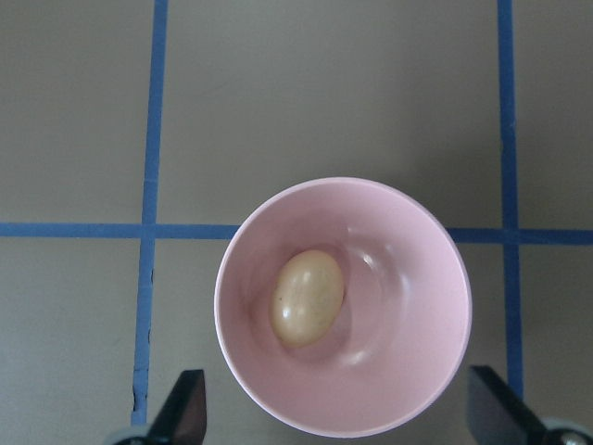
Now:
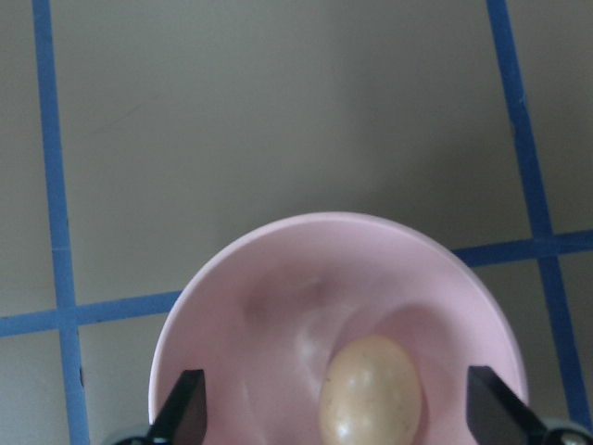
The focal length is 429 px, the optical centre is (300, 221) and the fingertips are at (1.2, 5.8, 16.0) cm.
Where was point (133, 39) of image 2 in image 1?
[231, 31]
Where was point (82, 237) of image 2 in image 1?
[168, 174]
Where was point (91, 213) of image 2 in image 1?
[177, 158]
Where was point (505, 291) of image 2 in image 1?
[475, 264]
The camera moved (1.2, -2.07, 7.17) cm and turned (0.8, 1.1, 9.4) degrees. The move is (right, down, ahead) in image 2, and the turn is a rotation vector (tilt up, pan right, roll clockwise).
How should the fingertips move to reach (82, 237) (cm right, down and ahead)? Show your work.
Same point in image 1: (168, 174)
Lens distortion: small
Without the rotation = (168, 174) rotated by (-0.8, -1.1, -9.4) degrees = (154, 203)
Disparity in x = 154 − 82 = 72 px
Pixels from centre = 154 − 300 = -146 px
Depth = (focal length × move right − pixels from centre × move ahead) / disparity = (429 × 1.2 − (-146) × 7.17) / 72 = (514.8 − (-1046.82)) / 72 = 1561.62 / 72 = 21.7 cm
Right of the camera = (x − centre x) × depth / focal length = (82 − 300) × 21.7 / 429 = -11.0 cm
Down from the camera = (y − centre y) × depth / focal length = (237 − 221) × 21.7 / 429 = 0.8 cm
Offset = (right, down, depth) − fingertips = (-11.0, 0.8, 21.7) − (1.2, 5.8, 16.0) = (-12.2, -5.0, 5.7) cm
Between the fingers? no
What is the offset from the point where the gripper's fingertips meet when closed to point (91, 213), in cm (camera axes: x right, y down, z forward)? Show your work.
Same point in image 1: (177, 158)
Lens distortion: small
Without the rotation = (177, 158) rotated by (-0.8, -1.1, -9.4) degrees = (160, 185)
Disparity in x = 160 − 91 = 69 px
Pixels from centre = 160 − 300 = -140 px
Depth = (focal length × move right − pixels from centre × move ahead) / disparity = (429 × 1.2 − (-140) × 7.17) / 69 = (514.8 − (-1003.8)) / 69 = 1518.6 / 69 = 22.0 cm
Right of the camera = (x − centre x) × depth / focal length = (91 − 300) × 22.0 / 429 = -10.7 cm
Down from the camera = (y − centre y) × depth / focal length = (213 − 221) × 22.0 / 429 = -0.4 cm
Offset = (right, down, depth) − fingertips = (-10.7, -0.4, 22.0) − (1.2, 5.8, 16.0) = (-11.9, -6.2, 6.0) cm
Between the fingers? no
